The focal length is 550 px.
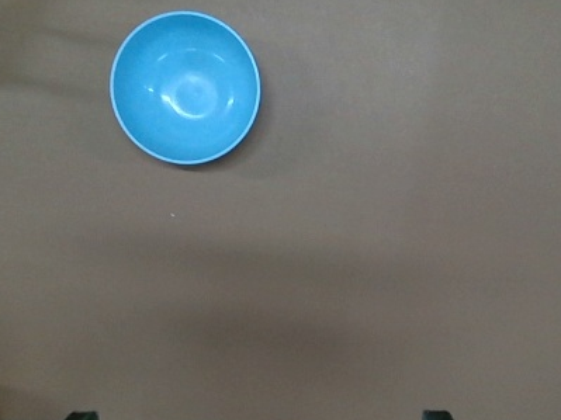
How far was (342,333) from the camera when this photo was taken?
0.572 meters

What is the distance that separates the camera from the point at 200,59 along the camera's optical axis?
1.708ft

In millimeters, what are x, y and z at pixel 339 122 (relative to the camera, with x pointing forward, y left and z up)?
(543, -59, 87)

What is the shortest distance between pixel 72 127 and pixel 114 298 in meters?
0.180

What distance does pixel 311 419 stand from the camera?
0.586 m

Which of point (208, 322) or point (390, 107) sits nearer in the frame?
point (390, 107)

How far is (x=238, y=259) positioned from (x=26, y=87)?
0.271 metres

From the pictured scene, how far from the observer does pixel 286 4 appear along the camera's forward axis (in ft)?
1.736

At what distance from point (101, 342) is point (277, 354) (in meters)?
0.187

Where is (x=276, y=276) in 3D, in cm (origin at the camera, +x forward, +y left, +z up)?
(56.6, 0.4, -6.9)

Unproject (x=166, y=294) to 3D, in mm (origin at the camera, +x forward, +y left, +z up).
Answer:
(571, 118, -88)

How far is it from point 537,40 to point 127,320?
50.4 cm

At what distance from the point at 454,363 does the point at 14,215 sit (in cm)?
48.5

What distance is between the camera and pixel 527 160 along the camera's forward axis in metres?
0.543

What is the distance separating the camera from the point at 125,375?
0.585 metres

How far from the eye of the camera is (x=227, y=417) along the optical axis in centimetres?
58.8

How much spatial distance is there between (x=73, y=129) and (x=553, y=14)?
1.597 ft

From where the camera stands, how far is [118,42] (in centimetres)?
53.8

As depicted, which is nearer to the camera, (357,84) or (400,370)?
(357,84)

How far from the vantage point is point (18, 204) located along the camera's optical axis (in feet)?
1.846

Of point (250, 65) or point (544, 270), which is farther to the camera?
point (544, 270)
